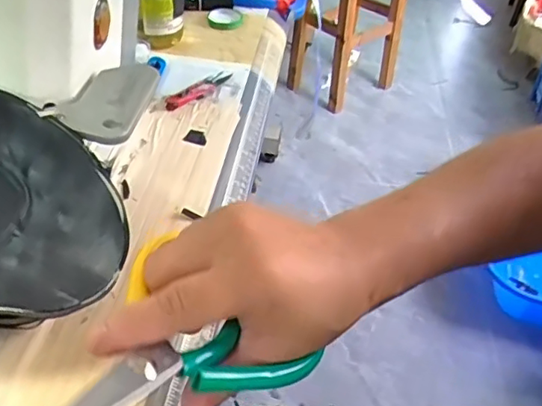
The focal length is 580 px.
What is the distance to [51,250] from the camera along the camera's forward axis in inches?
14.88

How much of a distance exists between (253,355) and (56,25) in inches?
11.50

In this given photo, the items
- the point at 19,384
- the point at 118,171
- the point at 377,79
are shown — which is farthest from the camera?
the point at 377,79

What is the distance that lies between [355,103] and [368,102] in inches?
1.79

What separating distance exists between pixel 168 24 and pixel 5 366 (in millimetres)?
464

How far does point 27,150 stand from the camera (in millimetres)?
422

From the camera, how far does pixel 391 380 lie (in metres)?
1.19

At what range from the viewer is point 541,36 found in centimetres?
191.0

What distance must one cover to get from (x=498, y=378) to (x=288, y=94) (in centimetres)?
122.8

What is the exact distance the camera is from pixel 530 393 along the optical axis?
49.17 inches

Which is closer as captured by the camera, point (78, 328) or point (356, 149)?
point (78, 328)

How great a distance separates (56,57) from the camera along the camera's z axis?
1.422 feet

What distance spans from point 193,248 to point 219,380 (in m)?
0.06

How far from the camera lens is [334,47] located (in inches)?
74.99

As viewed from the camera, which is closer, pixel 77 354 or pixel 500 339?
pixel 77 354

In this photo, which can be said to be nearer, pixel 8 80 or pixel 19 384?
pixel 19 384

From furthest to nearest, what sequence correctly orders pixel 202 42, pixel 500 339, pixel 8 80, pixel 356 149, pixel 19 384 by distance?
pixel 356 149, pixel 500 339, pixel 202 42, pixel 8 80, pixel 19 384

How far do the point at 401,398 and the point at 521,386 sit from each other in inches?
10.46

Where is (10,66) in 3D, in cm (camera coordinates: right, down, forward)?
(-19.5, -10.2, 42.4)

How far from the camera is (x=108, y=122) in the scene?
44.2cm

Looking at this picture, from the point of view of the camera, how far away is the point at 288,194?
1.74 m

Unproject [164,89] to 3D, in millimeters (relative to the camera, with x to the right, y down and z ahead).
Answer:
(-125, -134, 677)

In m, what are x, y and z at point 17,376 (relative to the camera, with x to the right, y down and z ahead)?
(-0.166, 0.114, 0.374)
